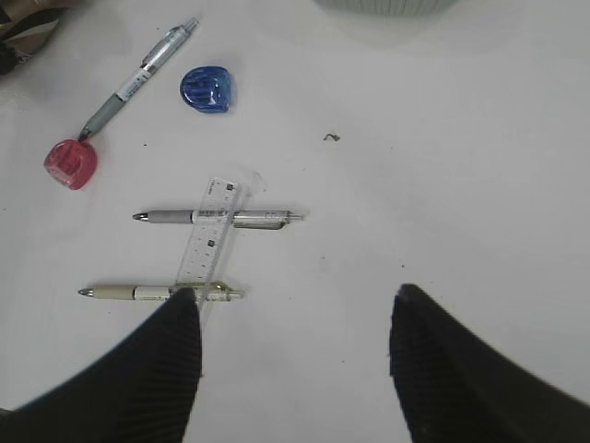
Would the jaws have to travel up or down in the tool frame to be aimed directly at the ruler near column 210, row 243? down
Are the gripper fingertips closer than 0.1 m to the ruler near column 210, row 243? no
